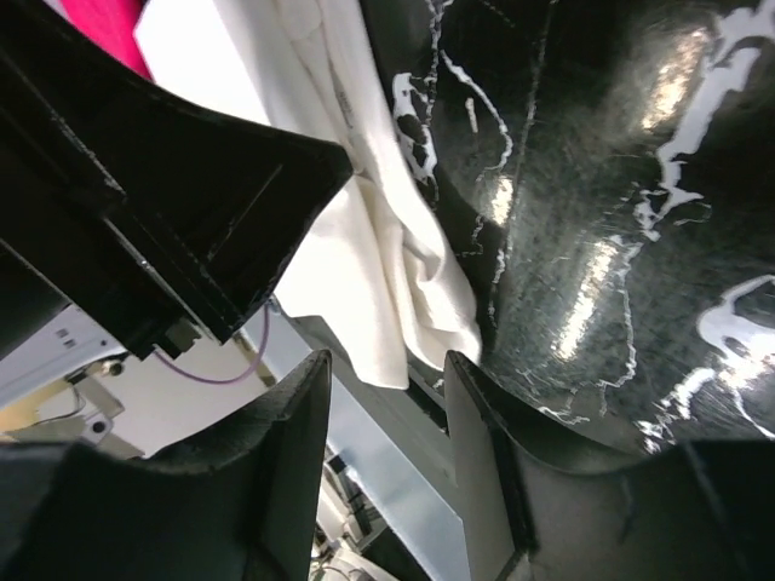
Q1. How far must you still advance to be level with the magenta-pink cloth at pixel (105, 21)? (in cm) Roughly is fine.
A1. 37cm

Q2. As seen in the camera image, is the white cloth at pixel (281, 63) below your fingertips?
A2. No

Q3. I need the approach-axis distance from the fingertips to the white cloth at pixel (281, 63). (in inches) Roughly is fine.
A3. 4in

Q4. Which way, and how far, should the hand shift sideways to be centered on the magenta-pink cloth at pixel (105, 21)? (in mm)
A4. 247mm left

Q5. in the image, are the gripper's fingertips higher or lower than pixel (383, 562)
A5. Higher

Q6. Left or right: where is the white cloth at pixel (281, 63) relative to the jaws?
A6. Left

